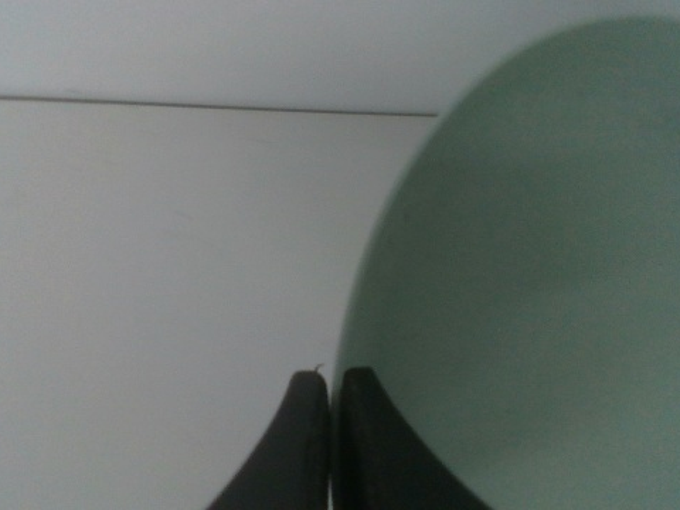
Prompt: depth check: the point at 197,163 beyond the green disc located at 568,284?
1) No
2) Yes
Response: 2

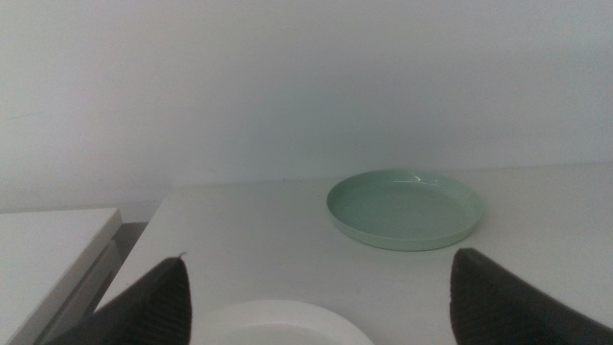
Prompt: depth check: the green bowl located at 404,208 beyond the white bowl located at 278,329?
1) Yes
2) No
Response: 1

